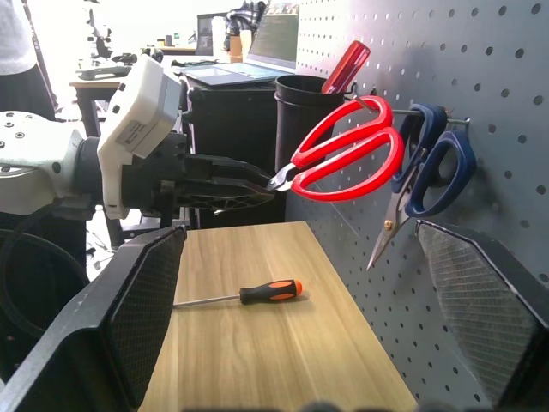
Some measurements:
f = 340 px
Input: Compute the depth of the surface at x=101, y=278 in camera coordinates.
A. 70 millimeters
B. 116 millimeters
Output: A. 70 millimeters
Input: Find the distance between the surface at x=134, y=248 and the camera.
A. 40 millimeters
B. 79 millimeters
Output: B. 79 millimeters
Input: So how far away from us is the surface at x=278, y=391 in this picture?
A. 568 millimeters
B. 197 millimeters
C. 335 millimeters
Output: C. 335 millimeters
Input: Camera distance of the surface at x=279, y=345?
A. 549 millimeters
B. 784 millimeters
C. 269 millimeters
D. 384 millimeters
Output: D. 384 millimeters
